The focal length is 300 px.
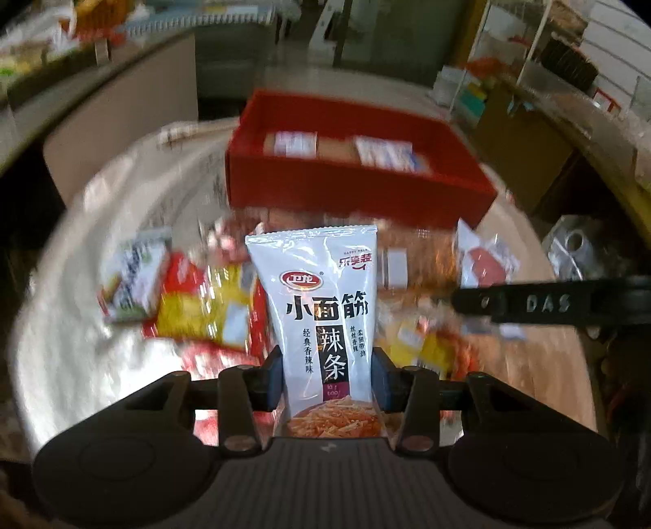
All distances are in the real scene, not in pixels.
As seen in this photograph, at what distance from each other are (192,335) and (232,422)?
6.11 inches

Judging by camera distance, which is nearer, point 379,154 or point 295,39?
point 379,154

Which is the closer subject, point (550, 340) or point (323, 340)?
point (323, 340)

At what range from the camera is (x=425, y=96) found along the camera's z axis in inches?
57.31

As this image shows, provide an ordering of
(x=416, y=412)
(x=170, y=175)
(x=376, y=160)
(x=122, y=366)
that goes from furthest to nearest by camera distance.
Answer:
(x=376, y=160) → (x=170, y=175) → (x=122, y=366) → (x=416, y=412)

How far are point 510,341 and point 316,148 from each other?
33.7cm

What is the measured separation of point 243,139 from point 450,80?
5.163 feet

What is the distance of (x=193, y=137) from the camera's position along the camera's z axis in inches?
14.41

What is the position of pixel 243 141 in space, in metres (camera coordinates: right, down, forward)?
(-0.091, -0.151, 0.290)

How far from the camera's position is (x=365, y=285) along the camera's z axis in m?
0.16

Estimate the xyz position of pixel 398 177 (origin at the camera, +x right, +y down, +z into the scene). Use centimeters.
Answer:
(6.7, -10.1, 27.1)

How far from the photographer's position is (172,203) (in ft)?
0.94

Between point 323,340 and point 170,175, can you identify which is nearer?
point 323,340

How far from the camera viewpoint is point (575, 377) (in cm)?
25.2

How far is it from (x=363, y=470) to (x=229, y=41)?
95.5 centimetres

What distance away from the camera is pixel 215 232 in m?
0.28

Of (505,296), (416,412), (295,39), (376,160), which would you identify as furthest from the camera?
(295,39)

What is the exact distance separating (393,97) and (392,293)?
147.5 cm

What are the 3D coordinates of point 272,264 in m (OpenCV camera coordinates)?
(-0.028, -0.010, 0.154)

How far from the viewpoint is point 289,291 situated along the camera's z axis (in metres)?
0.15

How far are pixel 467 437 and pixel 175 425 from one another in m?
0.07

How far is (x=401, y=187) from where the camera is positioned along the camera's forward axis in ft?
0.93

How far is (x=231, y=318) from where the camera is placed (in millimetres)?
212
